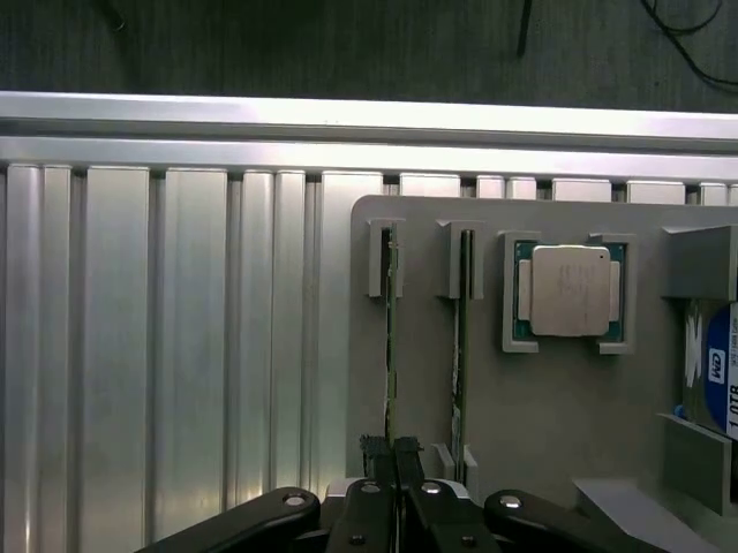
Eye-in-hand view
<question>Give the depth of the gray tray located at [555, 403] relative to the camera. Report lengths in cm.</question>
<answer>22.8 cm</answer>
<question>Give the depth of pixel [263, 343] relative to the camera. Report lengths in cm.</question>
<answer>23.2 cm</answer>
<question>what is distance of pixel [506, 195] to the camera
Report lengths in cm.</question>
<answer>23.7 cm</answer>
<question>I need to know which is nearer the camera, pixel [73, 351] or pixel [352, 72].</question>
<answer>Pixel [73, 351]</answer>
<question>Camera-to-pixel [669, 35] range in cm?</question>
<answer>111.1 cm</answer>
